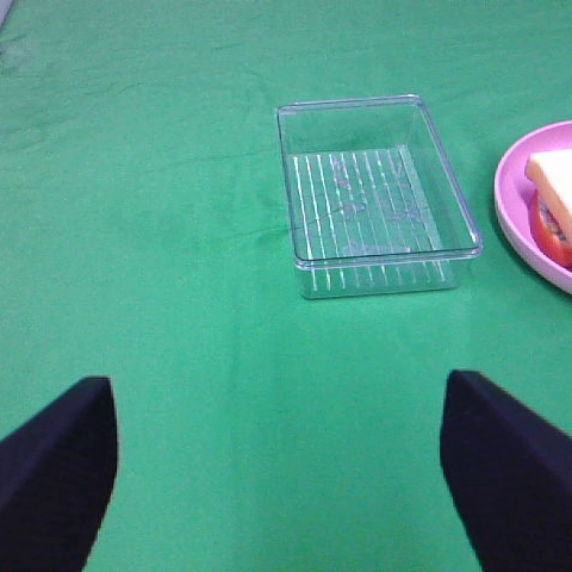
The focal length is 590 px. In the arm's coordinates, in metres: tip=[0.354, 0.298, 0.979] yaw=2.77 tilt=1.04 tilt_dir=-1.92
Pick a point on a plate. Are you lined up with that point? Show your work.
Plate: at (523, 219)
Where the gripper would land, going straight down: below the image
Gap right in the image ≈ 0.199 m
Gap up in the image ≈ 0.278 m
Image right, in the arm's axes = (cos(yaw), sin(yaw)) = (cos(2.77), sin(2.77)) = (-0.932, 0.363)
Image up, in the arm's axes = (-sin(yaw), cos(yaw)) = (-0.363, -0.932)
Move = gap right × image right + gap up × image up = 0.199 × (-0.932, 0.363) + 0.278 × (-0.363, -0.932) = (-0.286, -0.187) m
New position = tip + move = (0.354, 0.298) + (-0.286, -0.187) = (0.068, 0.111) m
Length of the move = √((-0.286)² + (-0.187)²) = 0.342 m
Lined up (within 0.02 m)? 0.342 ≥ 0.02, so no
